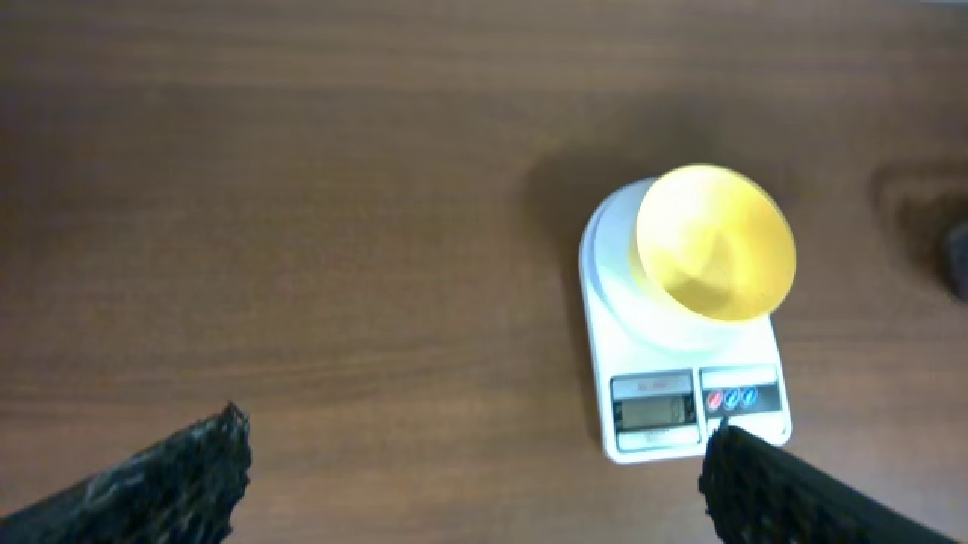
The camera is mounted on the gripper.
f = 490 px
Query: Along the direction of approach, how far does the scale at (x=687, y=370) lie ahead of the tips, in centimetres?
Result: About 23.7 cm along the axis.
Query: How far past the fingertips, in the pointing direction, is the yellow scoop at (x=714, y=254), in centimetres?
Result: 28.8 cm ahead.
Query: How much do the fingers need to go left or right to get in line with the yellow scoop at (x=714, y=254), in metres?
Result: My estimate is 0.184 m right.
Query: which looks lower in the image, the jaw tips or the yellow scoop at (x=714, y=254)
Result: The jaw tips are lower in the image.
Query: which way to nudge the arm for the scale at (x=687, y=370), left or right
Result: Right, that's it.
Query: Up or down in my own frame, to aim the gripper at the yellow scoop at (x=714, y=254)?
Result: It's down in the gripper's frame.
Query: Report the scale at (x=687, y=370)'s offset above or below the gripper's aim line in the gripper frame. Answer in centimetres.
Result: The gripper should go 16.3 cm down.
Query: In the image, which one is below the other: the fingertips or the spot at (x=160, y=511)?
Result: The spot at (x=160, y=511) appears below the fingertips in the image.
